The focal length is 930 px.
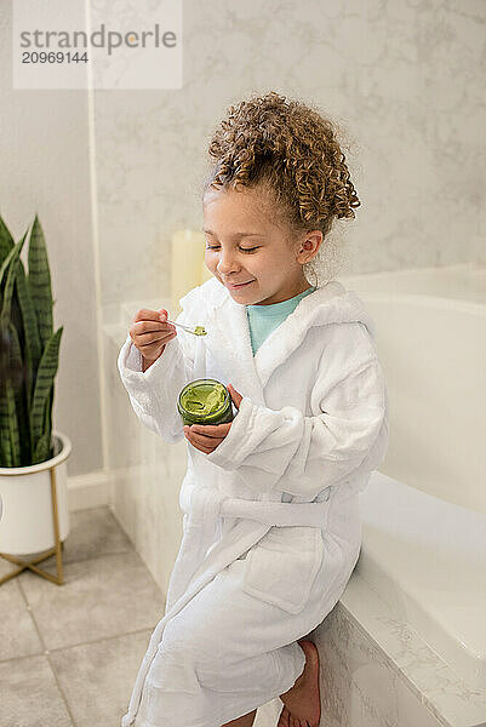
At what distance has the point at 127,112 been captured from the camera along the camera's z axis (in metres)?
2.09

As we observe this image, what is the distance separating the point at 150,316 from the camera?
1.22 m

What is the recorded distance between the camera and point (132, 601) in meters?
2.02

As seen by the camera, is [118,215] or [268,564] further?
[118,215]

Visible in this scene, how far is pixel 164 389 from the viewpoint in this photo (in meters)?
1.32

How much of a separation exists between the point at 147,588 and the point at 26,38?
1217mm

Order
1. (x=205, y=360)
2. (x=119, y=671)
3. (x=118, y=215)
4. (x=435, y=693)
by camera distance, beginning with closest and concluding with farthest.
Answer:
1. (x=435, y=693)
2. (x=205, y=360)
3. (x=119, y=671)
4. (x=118, y=215)

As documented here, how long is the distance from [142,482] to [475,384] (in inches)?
30.4

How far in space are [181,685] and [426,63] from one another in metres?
1.64

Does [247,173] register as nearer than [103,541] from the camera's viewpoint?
Yes

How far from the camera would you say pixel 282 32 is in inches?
84.5

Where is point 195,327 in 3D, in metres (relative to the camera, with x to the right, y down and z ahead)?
(-0.07, -0.05, 1.34)

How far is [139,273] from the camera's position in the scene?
2.22 m

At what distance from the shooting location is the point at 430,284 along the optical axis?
235 centimetres

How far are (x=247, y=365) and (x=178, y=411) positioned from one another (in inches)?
4.5

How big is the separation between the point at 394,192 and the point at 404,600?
134 cm

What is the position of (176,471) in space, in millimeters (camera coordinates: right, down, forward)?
(-133, 216, 1853)

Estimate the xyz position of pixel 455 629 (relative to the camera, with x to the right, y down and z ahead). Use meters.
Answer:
(0.27, 0.34, 1.18)

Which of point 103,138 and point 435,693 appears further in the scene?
point 103,138

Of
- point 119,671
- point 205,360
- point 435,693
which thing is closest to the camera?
point 435,693

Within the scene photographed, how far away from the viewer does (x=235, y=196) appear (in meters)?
1.19

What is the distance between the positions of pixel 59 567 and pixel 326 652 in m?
0.89

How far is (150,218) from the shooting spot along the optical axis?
218 centimetres
